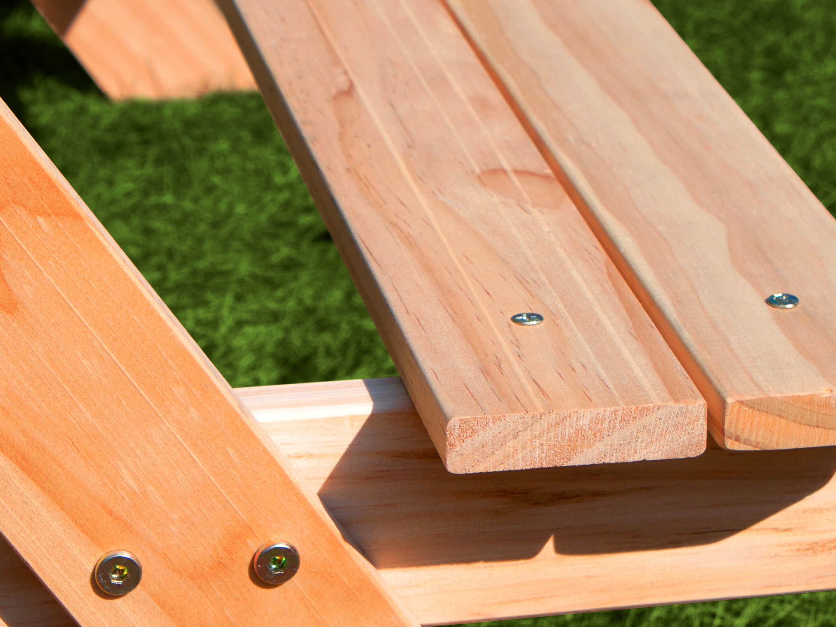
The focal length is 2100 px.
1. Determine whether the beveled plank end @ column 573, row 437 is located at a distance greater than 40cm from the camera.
yep
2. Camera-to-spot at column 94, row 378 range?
73.3cm
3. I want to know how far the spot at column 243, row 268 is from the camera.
127.5cm
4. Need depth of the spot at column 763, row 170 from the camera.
79.8cm
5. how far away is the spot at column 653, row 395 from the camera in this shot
72.6cm
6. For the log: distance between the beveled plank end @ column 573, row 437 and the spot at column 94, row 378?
16.9cm
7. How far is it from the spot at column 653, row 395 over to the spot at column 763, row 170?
12.0cm
